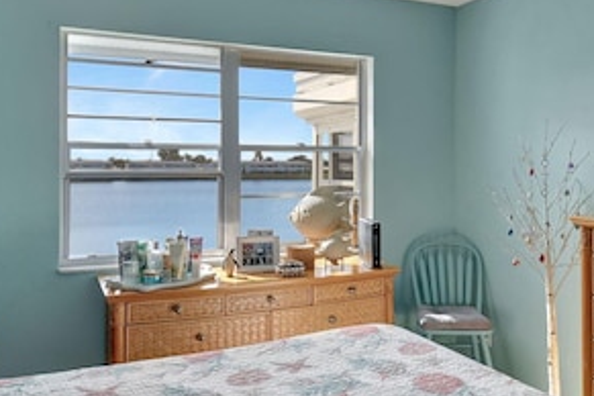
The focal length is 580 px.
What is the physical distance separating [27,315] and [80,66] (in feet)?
4.55

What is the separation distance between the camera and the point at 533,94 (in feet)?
11.2

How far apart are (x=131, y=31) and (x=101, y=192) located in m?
0.94

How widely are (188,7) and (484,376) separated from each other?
259 centimetres

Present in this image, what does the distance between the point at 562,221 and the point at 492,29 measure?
136cm

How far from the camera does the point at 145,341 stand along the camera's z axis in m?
3.04

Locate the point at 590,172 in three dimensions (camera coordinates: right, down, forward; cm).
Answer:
(163, -14, 306)

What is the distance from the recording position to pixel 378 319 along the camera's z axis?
353cm

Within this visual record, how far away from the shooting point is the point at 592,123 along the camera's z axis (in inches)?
119

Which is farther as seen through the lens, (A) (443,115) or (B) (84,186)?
(A) (443,115)

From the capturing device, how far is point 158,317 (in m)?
3.05

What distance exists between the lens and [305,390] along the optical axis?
187 centimetres

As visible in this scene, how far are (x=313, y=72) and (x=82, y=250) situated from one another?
5.94 feet

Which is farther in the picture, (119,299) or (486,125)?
(486,125)

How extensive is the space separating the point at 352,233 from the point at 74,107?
1.87m

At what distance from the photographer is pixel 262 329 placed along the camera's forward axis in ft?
10.7

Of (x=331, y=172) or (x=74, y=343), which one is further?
(x=331, y=172)

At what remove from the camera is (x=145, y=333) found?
303 cm

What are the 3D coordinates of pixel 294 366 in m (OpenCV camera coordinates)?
(0.00, 0.59, 2.09)

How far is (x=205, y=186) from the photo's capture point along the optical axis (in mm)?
3680

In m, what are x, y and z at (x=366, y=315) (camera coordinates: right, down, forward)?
(0.43, 0.70, 3.49)
